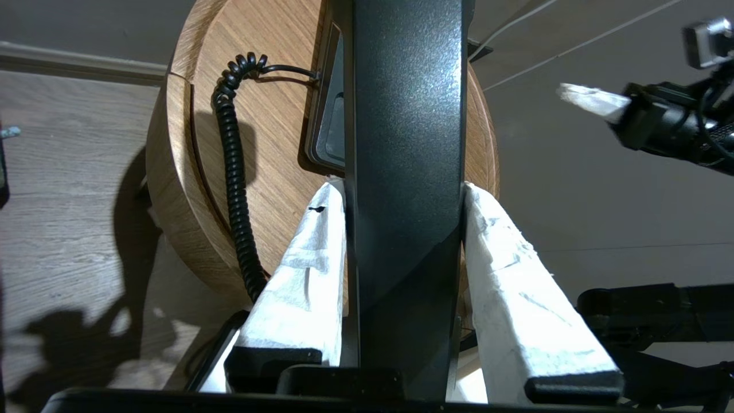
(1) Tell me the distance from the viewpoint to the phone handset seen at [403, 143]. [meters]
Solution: 0.115 m.
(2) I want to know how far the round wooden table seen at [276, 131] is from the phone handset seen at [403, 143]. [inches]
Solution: 9.7 in.
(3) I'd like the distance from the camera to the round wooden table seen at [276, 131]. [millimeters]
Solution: 336 mm.
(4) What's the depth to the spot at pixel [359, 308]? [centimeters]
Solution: 12.5 cm.
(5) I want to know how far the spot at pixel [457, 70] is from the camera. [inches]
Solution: 4.4 in.
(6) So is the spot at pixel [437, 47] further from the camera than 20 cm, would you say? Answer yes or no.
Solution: No.
